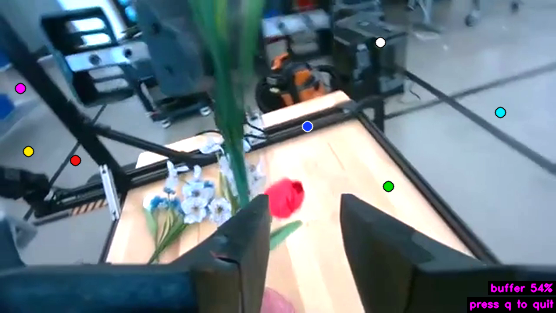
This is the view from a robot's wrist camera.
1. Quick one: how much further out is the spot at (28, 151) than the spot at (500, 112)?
4.2 feet
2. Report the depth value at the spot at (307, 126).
2.8 feet
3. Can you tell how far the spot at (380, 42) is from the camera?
7.0 feet
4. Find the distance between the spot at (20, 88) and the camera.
13.3 feet
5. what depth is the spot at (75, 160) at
9.4 feet
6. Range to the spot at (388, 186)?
2.0 feet
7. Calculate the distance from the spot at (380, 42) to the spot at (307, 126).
5.4 feet
